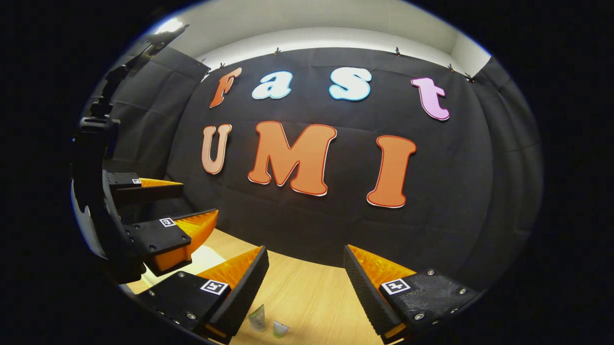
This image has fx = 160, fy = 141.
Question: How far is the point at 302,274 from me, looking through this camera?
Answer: 49.5 cm

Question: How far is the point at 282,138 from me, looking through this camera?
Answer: 61.1 cm

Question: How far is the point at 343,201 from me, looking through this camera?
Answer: 54.2 cm

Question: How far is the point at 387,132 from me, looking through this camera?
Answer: 50.5 cm

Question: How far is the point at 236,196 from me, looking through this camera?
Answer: 68.1 cm

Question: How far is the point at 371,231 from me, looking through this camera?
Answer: 51.3 cm

